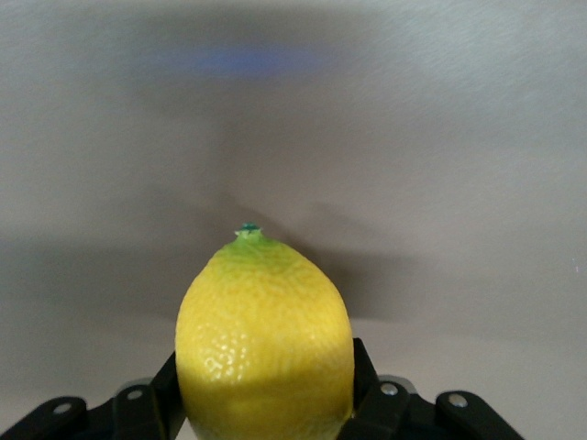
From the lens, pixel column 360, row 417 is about 92 millimetres away.
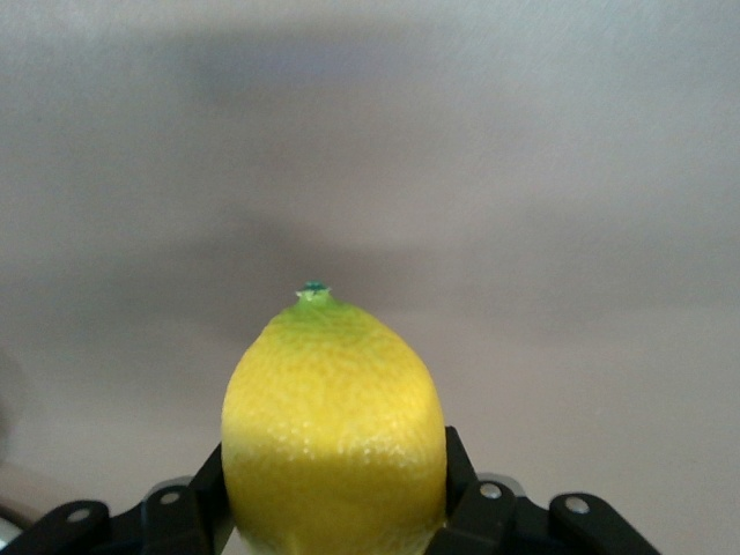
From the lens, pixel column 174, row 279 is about 252 millimetres away.
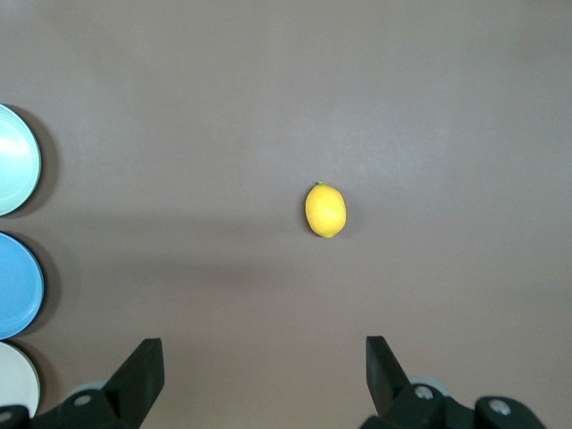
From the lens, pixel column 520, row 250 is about 596 millimetres away.
